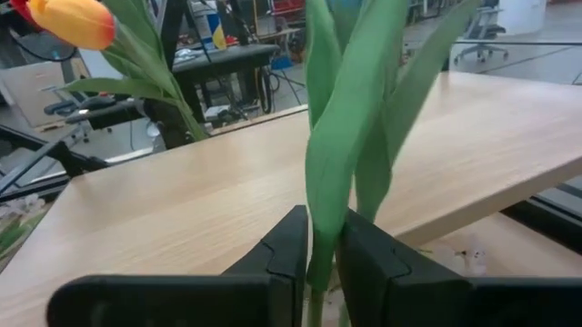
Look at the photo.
Looking at this image, is the bloom at column 77, row 19 to the left of the gripper?
Yep.
Hey, in this wrist-cam shot, is the leaf at column 350, row 113 down or up from the bloom at column 77, row 19?
Down.
Which way, left or right, should the leaf at column 350, row 113 be dragged across the image to reach the bloom at column 77, row 19?
Left.
If someone dragged the leaf at column 350, row 113 to the bloom at column 77, row 19, would that drag bring the object closer to the camera or farther from it?
Farther.
